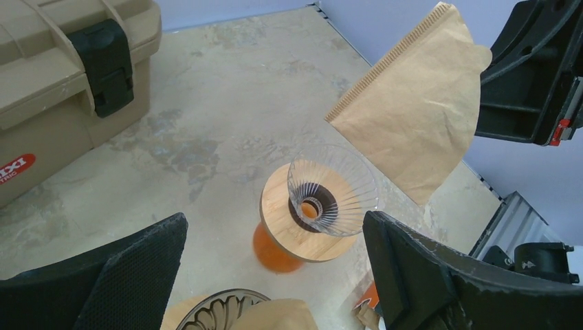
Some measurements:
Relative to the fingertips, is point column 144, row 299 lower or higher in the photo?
lower
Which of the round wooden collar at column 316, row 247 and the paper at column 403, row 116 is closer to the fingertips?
the paper
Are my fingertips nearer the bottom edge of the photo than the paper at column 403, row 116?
yes
